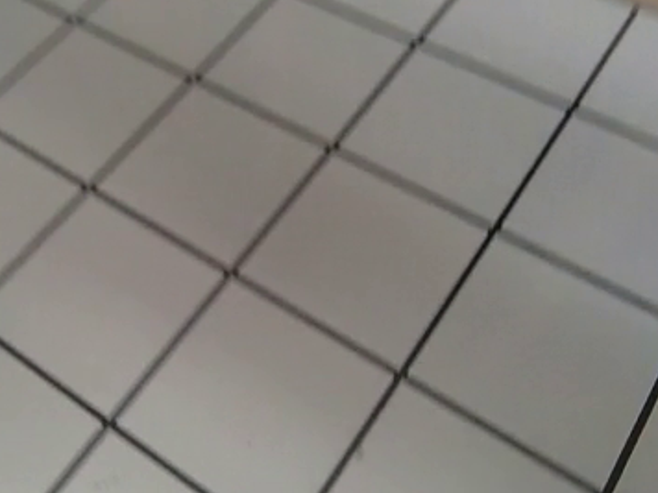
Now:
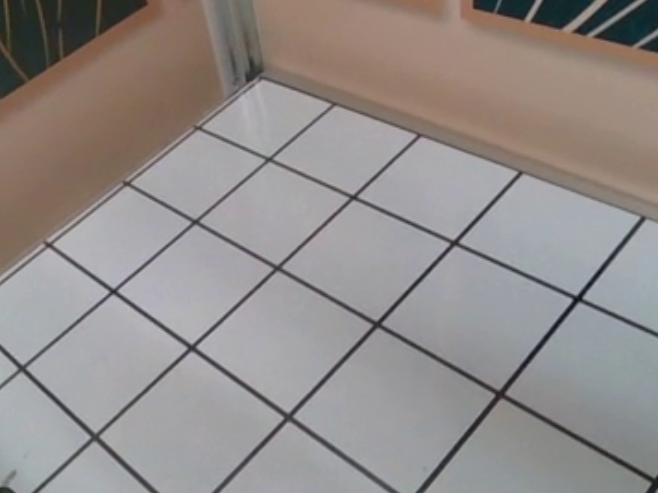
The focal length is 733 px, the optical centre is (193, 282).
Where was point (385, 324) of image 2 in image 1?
[203, 81]
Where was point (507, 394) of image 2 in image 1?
[343, 152]
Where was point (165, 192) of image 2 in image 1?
out of view
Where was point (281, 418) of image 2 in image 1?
[82, 193]
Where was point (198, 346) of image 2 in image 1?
out of view
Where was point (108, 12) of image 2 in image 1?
out of view
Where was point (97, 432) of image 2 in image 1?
out of view
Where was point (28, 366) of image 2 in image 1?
out of view
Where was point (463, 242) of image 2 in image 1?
out of view
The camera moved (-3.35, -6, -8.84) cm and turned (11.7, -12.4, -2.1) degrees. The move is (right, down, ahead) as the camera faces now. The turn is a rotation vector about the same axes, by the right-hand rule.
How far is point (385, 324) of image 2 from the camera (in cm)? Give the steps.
Match in image 1: (203, 81)
Lens distortion: small
Corrected for the turn = (203, 81) rotated by (-11.7, 12.4, 2.1) degrees = (367, 236)
Shift in y = 236 − 324 = -88 px
Pixels from centre = 236 − 282 = -46 px
Depth = (focal length × move down − pixels from centre × move ahead) / shift = (733 × (-6) − (-46) × (-8.84)) / (-88) = (-4398 − 406.64) / (-88) = -4804.64 / (-88) = 54.6 cm
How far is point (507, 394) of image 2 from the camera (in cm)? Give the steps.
Match in image 1: (343, 152)
Lens distortion: small
Corrected for the turn = (343, 152) rotated by (-11.7, 12.4, 2.1) degrees = (518, 309)
Shift in y = 309 − 394 = -85 px
Pixels from centre = 309 − 282 = 27 px
Depth = (focal length × move down − pixels from centre × move ahead) / shift = (733 × (-6) − 27 × (-8.84)) / (-85) = (-4398 − (-238.68)) / (-85) = -4159.32 / (-85) = 48.9 cm
